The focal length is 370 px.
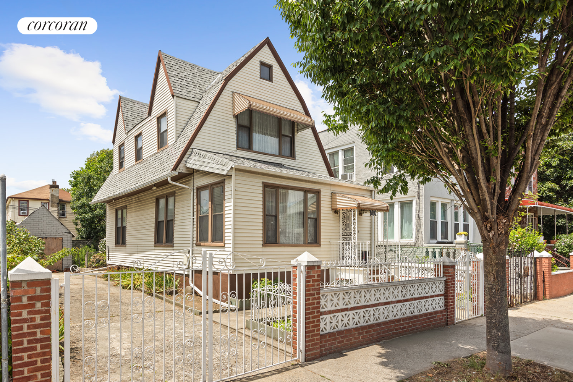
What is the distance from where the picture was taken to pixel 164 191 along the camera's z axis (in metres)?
14.9

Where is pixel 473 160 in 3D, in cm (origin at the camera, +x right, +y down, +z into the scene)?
(311, -50, 609)

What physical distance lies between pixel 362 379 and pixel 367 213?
10.6m

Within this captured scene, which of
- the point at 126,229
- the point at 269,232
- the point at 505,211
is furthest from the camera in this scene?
the point at 126,229

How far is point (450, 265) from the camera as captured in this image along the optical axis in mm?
9312

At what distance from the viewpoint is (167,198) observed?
14828mm

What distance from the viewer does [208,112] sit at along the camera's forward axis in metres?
12.7

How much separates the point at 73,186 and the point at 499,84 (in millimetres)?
43005

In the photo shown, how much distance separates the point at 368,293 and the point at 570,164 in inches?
1229

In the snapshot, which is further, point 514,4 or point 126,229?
point 126,229

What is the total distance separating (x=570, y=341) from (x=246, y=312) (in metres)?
7.49

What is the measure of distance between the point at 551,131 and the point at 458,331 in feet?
15.7

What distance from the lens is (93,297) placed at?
1226 cm

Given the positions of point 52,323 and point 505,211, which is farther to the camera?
point 505,211

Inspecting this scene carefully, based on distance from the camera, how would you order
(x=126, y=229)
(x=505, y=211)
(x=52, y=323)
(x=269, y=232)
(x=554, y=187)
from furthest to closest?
(x=554, y=187)
(x=126, y=229)
(x=269, y=232)
(x=505, y=211)
(x=52, y=323)

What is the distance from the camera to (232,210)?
1125 centimetres

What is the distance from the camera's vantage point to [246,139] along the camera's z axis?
1375cm

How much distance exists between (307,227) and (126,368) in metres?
8.30

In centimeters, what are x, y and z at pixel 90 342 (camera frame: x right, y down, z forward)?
(-395, 305, 738)

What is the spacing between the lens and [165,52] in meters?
15.8

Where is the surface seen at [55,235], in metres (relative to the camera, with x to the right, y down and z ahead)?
(-17.18, 3.34, 27.28)

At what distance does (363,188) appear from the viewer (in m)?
15.5

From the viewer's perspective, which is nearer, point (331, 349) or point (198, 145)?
point (331, 349)
